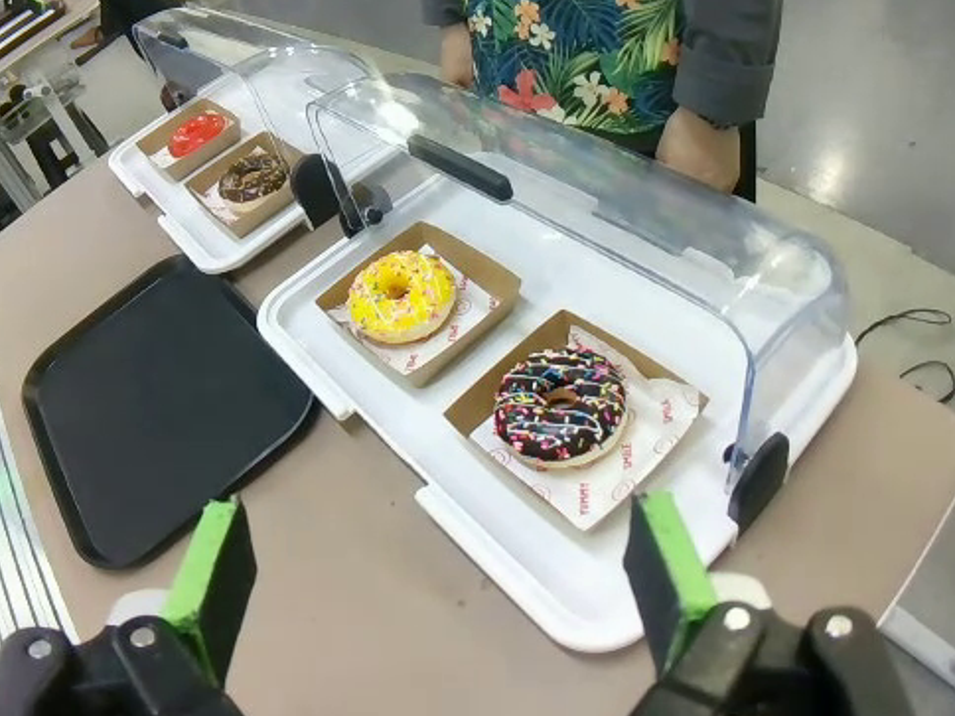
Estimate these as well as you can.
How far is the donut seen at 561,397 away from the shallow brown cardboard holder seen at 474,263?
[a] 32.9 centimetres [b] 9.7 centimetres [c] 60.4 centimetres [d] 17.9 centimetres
d
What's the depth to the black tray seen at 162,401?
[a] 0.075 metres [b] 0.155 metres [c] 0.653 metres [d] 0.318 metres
c
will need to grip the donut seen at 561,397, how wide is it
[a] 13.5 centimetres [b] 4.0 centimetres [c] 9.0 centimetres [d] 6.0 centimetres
c
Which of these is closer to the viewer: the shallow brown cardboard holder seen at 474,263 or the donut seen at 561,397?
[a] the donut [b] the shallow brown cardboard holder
a
